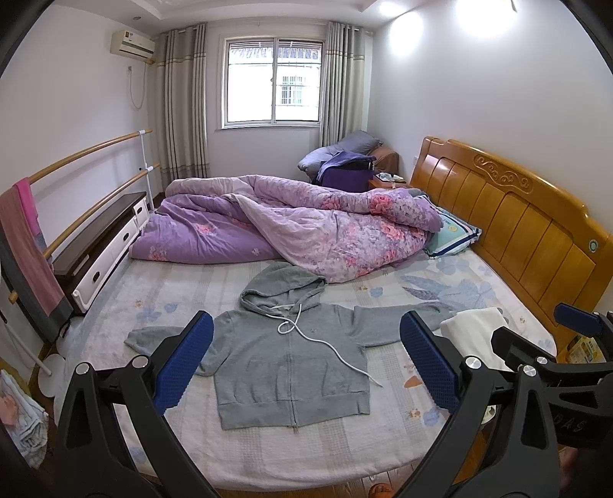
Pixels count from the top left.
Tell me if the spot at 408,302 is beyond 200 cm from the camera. no
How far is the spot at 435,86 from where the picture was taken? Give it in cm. 150
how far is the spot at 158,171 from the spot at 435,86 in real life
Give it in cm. 364
